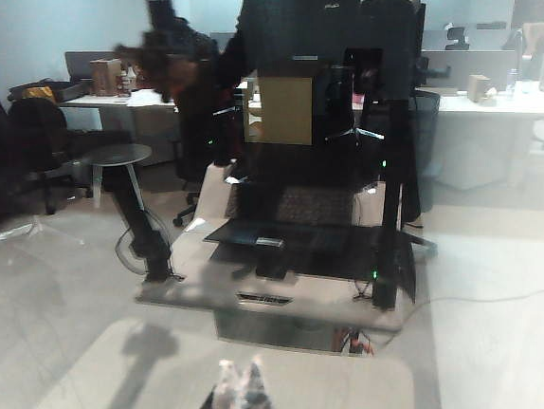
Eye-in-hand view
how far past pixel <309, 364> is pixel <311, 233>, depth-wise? The distance from the camera to pixel <311, 233> minus the distance to pixel <309, 364> comes out to 37 cm.
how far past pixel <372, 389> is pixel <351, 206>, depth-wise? The distance from the camera to pixel <351, 206> minus the distance to pixel <372, 389> comes out to 55 cm.
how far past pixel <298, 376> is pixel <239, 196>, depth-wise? The distance from the camera to pixel <239, 196> minus the distance to pixel <298, 376> comes out to 58 cm.
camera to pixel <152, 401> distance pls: The distance between the camera and pixel <152, 401> comes out to 88 cm.
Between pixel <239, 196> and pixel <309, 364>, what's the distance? The Euclidean distance from pixel <239, 196> to pixel <309, 364> measures 70 cm.
